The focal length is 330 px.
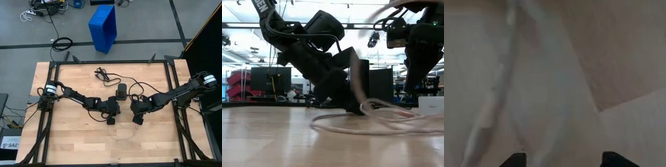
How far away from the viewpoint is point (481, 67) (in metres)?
0.164

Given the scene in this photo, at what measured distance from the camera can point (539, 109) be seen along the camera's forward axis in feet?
0.531

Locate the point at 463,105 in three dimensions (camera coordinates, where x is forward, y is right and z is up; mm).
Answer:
(162, -46, -11)

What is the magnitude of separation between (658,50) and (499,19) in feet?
0.265

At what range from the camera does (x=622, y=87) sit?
0.163 meters

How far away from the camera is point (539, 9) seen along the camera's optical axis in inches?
6.61

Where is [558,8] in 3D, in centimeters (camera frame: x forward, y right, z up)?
(16.8, 0.1, 3.7)

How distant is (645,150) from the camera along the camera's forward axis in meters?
0.160

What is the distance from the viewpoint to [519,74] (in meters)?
0.164

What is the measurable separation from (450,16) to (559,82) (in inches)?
2.58

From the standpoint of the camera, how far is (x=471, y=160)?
0.158 meters

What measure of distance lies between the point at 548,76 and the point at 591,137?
0.037m

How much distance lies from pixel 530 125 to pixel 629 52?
0.199ft

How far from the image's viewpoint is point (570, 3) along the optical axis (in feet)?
0.553

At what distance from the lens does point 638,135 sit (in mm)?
161

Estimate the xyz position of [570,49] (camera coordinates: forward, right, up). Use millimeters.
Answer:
(166, 7, 17)

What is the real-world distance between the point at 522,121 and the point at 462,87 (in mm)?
35

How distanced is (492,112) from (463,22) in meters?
0.048
